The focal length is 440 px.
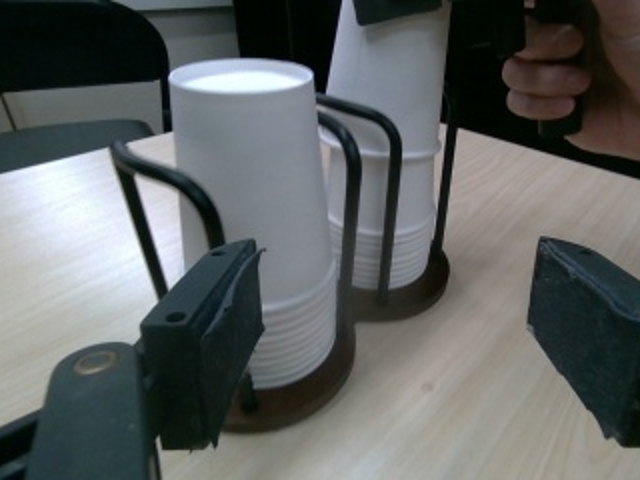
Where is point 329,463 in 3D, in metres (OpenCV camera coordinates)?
(0.004, 0.101, 0.196)

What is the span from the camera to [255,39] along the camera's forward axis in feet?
4.71

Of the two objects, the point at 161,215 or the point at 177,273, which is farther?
the point at 161,215

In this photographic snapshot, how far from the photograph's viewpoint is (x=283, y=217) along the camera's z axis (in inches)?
6.88

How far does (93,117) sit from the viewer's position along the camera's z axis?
1.49 m

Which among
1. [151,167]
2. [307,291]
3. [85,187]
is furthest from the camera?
[85,187]

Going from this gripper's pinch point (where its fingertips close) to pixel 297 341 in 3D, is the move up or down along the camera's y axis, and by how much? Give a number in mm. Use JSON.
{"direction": "down", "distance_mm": 40}

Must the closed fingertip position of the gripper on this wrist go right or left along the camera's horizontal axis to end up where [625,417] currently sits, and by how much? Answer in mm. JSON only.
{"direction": "right", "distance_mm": 31}

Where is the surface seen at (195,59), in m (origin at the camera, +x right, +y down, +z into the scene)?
(-0.450, -0.657, 1.610)

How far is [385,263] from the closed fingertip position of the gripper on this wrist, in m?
0.14

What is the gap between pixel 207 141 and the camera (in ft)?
0.52

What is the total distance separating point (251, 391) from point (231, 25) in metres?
1.69

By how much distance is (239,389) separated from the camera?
0.20 meters

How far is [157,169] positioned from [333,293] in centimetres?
10.2

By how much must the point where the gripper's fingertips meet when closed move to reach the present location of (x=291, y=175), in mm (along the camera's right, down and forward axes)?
(-30, -33, 57)

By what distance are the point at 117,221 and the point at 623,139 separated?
370 mm

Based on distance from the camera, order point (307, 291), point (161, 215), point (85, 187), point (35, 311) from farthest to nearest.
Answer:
point (85, 187), point (161, 215), point (35, 311), point (307, 291)

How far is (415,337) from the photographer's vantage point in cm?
25.9

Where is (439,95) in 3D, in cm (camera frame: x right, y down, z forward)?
(6.5, -7.9, 23.0)

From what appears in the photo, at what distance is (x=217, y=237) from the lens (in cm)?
15.4

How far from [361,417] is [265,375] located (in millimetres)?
52

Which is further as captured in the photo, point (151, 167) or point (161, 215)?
point (161, 215)

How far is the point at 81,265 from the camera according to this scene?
1.059 feet

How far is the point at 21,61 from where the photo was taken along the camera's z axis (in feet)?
2.86

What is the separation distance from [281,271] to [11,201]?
342 millimetres

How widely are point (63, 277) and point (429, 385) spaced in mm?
254

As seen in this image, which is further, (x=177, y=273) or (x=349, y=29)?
(x=177, y=273)
